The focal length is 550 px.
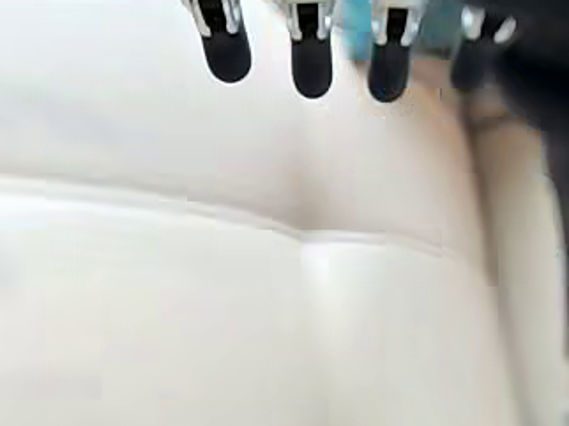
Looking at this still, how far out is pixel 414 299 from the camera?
51.3 cm

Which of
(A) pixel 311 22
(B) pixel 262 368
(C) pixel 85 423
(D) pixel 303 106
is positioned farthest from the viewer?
(D) pixel 303 106

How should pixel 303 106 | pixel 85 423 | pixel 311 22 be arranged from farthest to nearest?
1. pixel 303 106
2. pixel 85 423
3. pixel 311 22

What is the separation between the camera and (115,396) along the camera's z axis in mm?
325

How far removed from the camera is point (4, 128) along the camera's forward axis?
32.0 centimetres

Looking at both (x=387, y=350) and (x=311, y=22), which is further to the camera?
(x=387, y=350)

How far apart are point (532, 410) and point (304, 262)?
31.4 cm

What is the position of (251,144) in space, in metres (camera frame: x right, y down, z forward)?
(-0.024, -0.052, 0.423)

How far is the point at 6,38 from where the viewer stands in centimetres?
33.1

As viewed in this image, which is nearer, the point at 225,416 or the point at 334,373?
the point at 225,416

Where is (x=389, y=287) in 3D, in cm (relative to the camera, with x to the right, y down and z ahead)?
(9.4, 6.7, 49.4)

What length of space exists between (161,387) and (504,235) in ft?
1.36

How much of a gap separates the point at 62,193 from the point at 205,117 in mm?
110

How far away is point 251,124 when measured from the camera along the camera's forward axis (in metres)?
0.43

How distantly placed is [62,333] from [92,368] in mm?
24

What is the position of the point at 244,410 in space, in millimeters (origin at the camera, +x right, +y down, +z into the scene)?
(-23, 125, 374)

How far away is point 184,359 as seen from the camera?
35.3cm

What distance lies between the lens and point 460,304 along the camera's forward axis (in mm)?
566

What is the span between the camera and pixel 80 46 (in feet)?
1.16

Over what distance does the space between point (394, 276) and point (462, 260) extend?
0.403 feet

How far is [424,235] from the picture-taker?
0.55 metres

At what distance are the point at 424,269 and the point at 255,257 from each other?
0.677 ft
